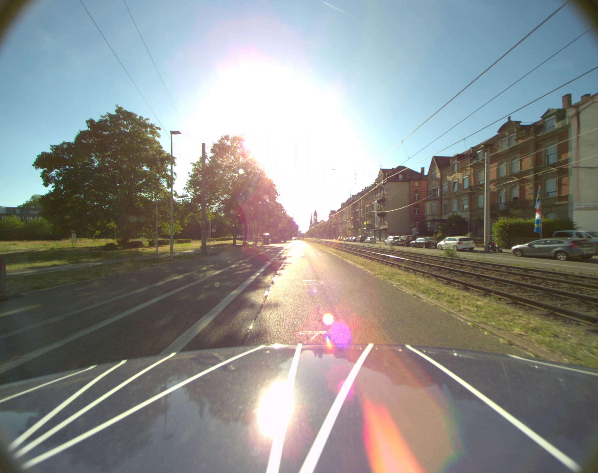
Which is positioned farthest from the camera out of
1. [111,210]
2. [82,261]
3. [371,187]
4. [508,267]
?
[371,187]

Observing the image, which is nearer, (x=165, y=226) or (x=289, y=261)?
(x=289, y=261)

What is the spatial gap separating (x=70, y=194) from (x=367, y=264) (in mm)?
29109

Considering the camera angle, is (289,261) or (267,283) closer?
(267,283)

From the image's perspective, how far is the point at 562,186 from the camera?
22316 mm

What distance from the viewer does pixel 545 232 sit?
21.7m

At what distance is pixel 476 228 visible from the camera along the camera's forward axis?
33415mm

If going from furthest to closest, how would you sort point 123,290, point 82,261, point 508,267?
point 82,261, point 508,267, point 123,290

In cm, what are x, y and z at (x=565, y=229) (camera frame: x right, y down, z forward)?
(2727, -98, 2162)

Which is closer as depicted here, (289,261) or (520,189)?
(289,261)

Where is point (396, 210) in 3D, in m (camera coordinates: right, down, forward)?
(23.56, -6.82, 51.69)

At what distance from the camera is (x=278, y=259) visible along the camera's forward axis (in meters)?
15.4

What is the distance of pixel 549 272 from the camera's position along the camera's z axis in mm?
8712

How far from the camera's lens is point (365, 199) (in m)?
69.4

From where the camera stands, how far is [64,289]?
22.3 feet

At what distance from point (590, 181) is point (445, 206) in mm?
18795

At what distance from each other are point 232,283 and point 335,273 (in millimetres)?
4175

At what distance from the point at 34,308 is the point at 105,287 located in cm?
217

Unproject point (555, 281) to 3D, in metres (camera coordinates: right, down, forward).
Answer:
(8.87, 1.49, 7.29)

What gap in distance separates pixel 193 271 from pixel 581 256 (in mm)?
23150

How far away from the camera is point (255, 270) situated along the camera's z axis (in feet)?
35.9

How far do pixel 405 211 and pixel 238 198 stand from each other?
133ft

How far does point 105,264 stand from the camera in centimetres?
1219
